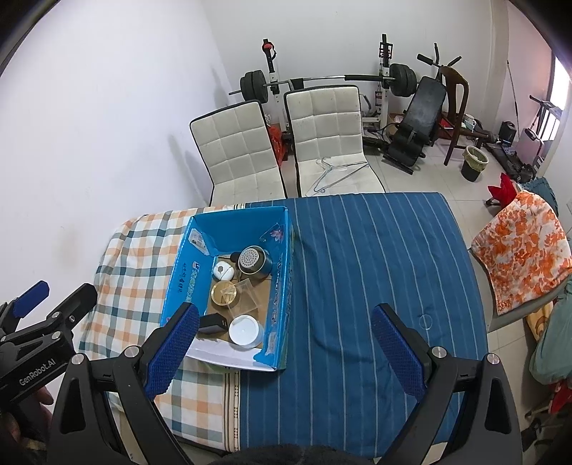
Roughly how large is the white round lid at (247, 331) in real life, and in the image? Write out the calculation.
Actual size ≈ 7.6 cm
Endpoints: (230, 323), (263, 340)
Size in pixels = √((263 − 230)² + (340 − 323)²) = 37 px
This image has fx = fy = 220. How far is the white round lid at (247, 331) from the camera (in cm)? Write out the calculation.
Depth = focal length × actual size / size in pixels = 220 × 7.6 / 37 = 45.2 cm
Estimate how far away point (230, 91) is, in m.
1.79
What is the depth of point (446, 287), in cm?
41.8
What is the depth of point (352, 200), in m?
0.60
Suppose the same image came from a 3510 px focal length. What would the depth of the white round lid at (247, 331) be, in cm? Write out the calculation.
Depth = focal length × actual size / size in pixels = 3510 × 7.6 / 37 = 721.0 cm
